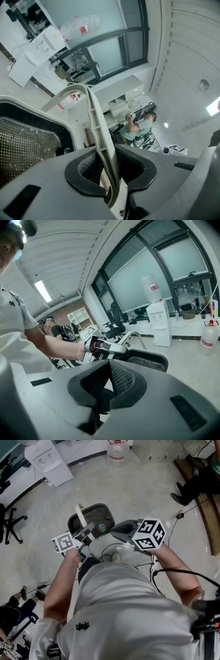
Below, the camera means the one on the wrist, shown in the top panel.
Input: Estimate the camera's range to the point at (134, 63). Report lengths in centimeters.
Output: It's roughly 164.0 centimeters from the lens.
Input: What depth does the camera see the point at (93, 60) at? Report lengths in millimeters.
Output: That's 1251 millimeters.
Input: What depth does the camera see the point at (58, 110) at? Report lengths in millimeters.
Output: The point at (58, 110) sits about 1061 millimeters away.
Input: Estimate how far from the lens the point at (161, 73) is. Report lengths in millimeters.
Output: Close to 1696 millimeters.
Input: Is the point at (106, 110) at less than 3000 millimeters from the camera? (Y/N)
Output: Y
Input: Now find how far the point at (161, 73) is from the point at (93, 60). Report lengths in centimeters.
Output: I'd say 195.0 centimeters.
